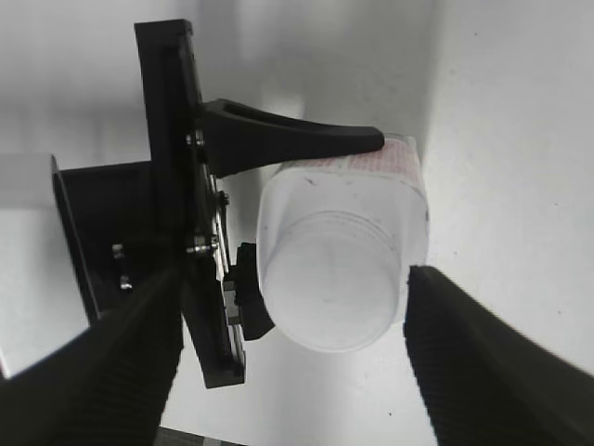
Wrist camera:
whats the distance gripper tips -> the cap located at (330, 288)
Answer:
1.0 cm
